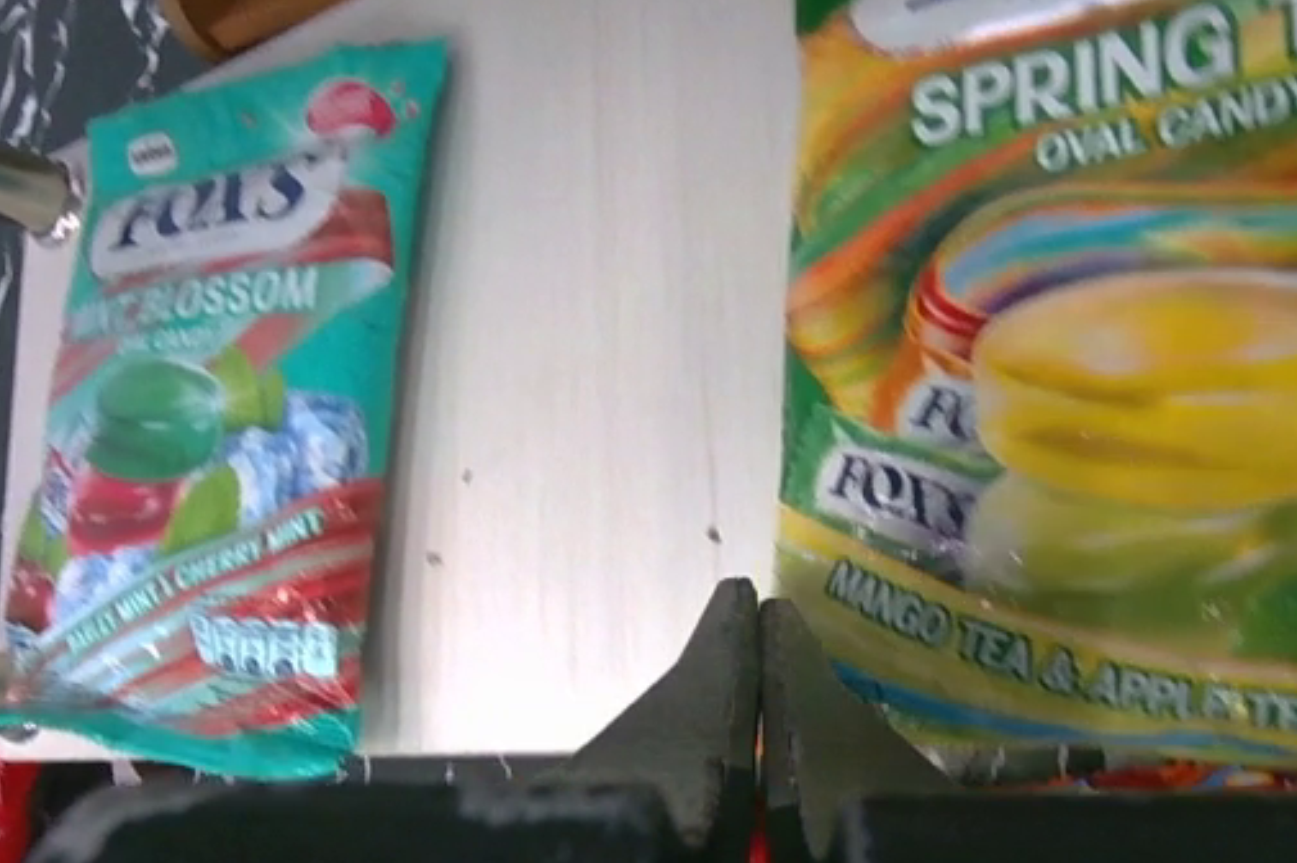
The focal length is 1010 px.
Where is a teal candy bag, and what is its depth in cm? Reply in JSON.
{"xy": [191, 568], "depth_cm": 22.8}
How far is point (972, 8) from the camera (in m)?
0.15
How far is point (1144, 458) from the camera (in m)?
0.13
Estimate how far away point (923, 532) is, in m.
0.14
